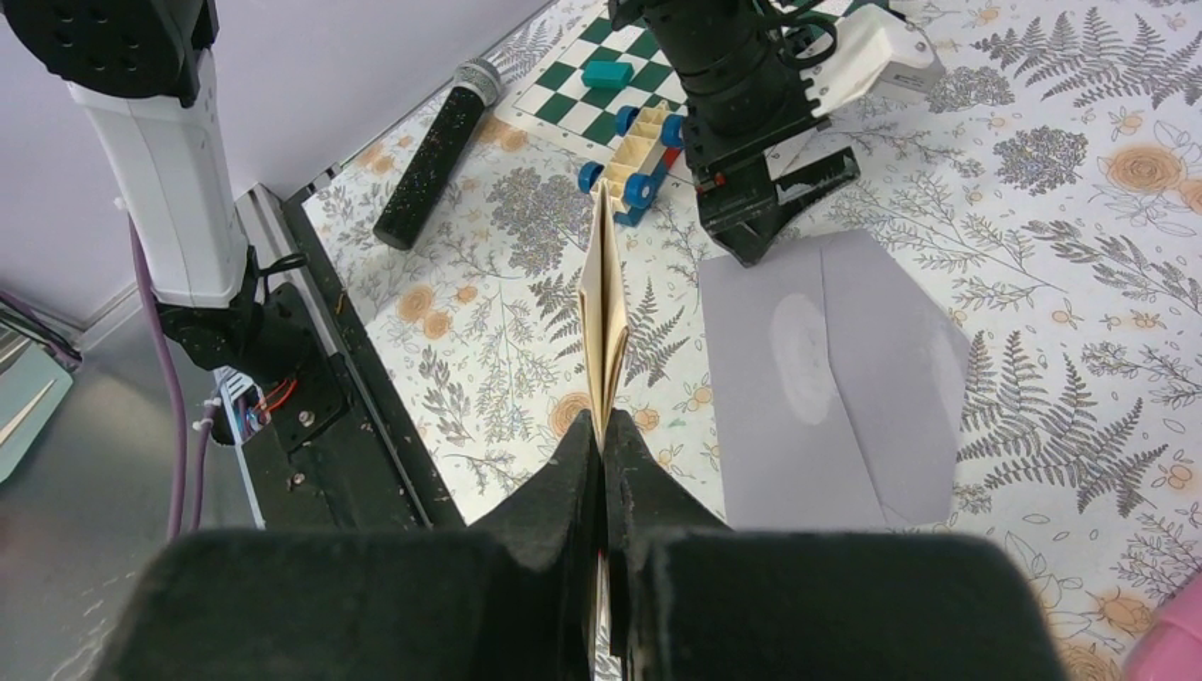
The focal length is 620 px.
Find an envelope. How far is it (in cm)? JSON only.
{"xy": [837, 346], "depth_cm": 42.4}
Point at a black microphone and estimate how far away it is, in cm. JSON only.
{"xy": [474, 95], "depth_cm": 65.4}
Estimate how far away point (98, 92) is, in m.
0.315
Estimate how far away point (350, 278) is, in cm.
63.2
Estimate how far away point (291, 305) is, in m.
0.634
